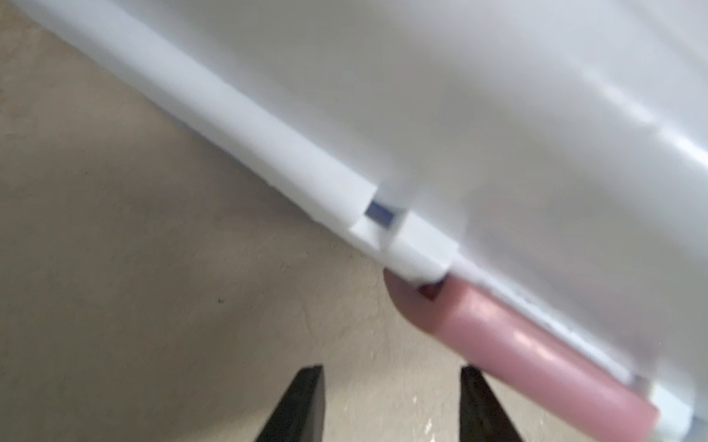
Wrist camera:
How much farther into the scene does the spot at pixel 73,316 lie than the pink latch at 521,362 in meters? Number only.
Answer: 0.062
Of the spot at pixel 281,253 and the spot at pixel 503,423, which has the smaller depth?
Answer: spot at pixel 503,423
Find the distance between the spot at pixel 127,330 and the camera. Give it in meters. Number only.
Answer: 0.139
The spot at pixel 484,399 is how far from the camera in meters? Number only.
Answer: 0.083
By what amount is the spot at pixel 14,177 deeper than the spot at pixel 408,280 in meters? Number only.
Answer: 0.057
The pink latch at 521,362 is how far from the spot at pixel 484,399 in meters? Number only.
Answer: 0.014
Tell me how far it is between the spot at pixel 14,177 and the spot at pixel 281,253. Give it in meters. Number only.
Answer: 0.084
